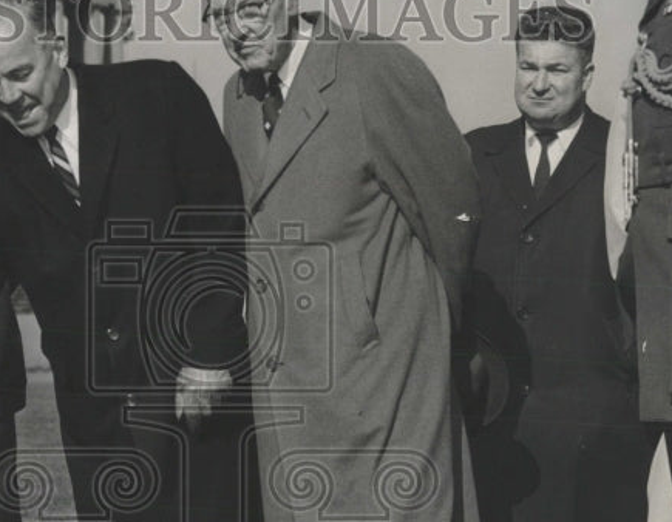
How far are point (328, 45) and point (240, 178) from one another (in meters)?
0.37

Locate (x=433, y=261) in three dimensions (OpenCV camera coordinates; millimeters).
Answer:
(231, 2, 4833)

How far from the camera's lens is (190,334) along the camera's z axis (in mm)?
4681

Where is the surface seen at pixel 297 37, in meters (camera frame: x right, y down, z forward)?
(-0.09, -0.52, 4.77)

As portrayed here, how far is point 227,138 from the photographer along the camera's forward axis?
4.80 metres

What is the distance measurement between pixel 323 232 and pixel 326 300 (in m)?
0.16

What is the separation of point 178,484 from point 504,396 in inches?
34.0

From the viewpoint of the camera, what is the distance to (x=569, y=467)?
5.04 m

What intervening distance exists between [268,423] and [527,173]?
0.99m

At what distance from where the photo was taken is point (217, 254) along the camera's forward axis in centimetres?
471

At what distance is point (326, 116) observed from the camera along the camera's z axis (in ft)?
15.6

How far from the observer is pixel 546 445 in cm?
502

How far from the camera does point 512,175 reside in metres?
5.19

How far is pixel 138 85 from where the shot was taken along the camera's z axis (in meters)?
4.74

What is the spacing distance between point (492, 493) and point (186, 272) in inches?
39.1

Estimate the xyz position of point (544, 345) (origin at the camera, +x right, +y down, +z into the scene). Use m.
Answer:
(0.52, 0.21, 5.08)

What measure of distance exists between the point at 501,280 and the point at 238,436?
0.86 m

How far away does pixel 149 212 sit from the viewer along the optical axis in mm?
4702
